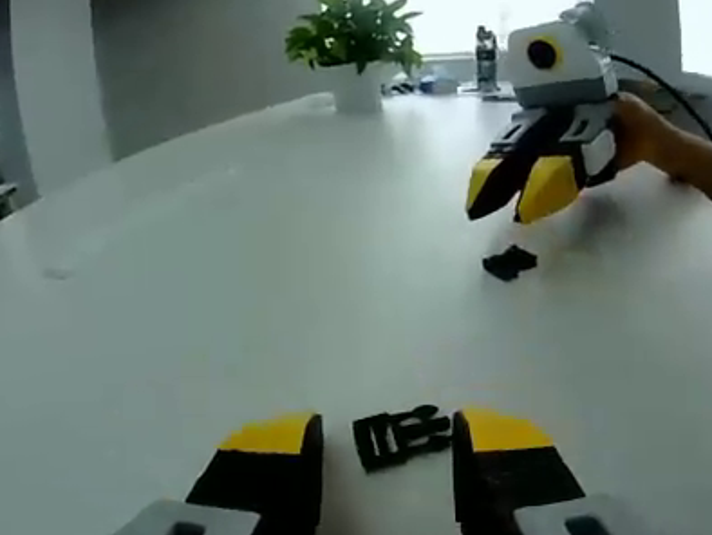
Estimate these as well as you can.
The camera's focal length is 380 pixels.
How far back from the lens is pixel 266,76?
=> It's about 236cm away.
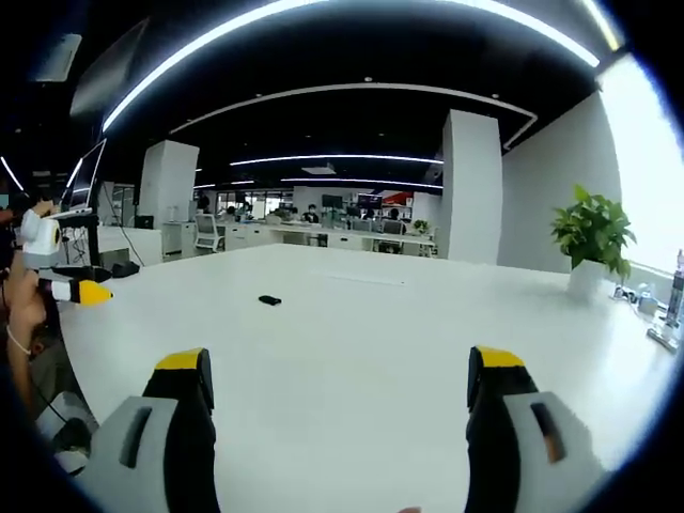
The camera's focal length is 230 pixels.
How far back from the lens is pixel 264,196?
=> It's about 521cm away.
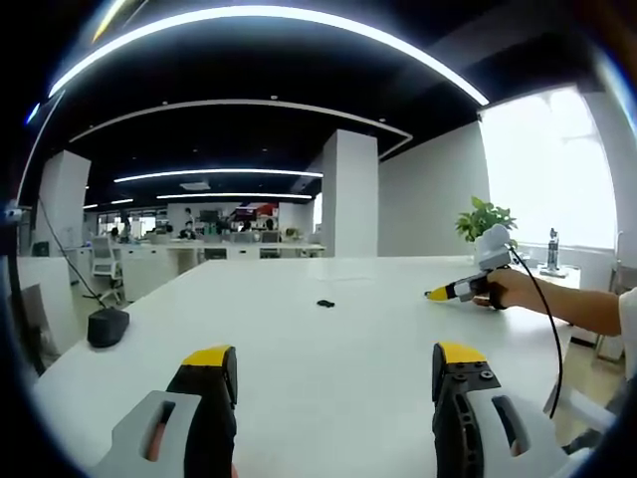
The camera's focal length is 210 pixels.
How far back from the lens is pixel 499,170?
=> It's about 177cm away.
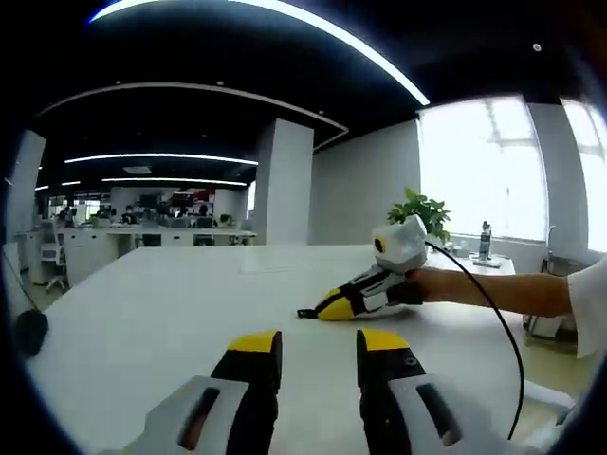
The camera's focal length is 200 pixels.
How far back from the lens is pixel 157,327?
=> It's about 17cm away.
